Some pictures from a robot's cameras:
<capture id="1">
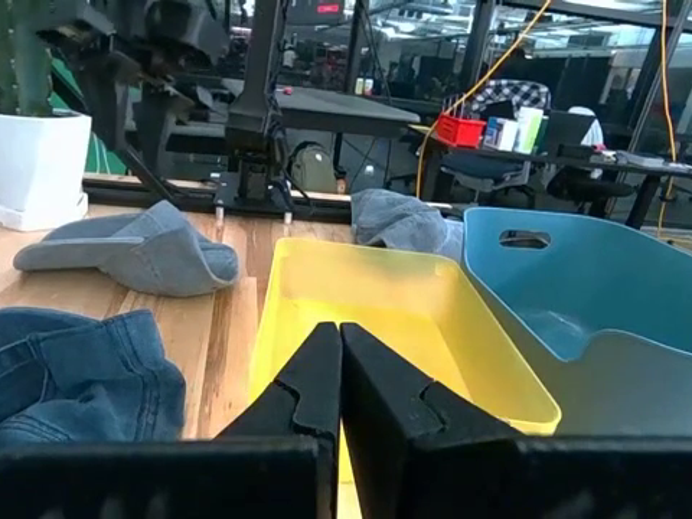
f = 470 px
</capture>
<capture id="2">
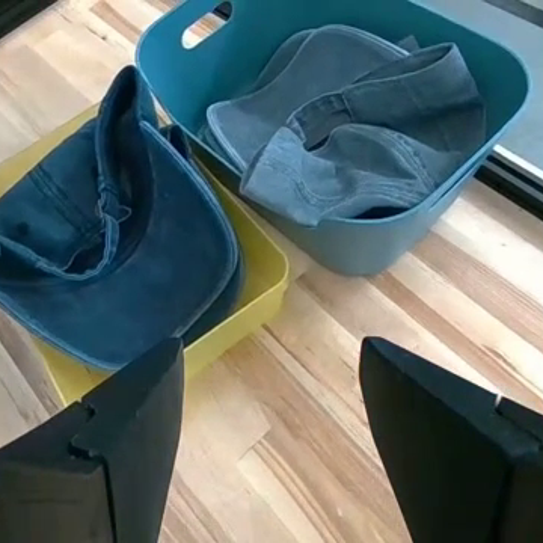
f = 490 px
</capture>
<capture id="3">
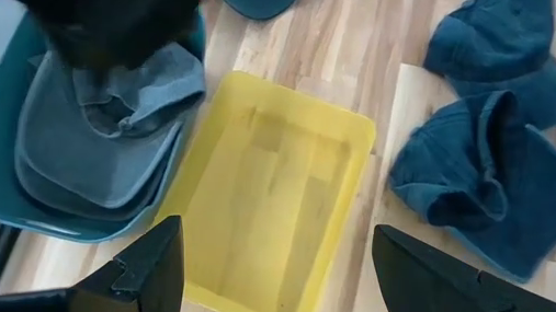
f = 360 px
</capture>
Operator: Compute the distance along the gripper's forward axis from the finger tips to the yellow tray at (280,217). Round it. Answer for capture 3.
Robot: about 0.30m
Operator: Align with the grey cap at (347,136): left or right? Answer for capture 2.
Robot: right
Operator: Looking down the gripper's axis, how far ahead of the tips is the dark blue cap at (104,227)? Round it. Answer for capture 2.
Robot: about 0.27m
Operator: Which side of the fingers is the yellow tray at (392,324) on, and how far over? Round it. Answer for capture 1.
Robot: right: 0.09m
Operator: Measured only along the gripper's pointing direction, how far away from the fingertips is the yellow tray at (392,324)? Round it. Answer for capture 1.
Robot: about 0.33m
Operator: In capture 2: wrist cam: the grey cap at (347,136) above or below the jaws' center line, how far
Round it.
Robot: up: 0.02m
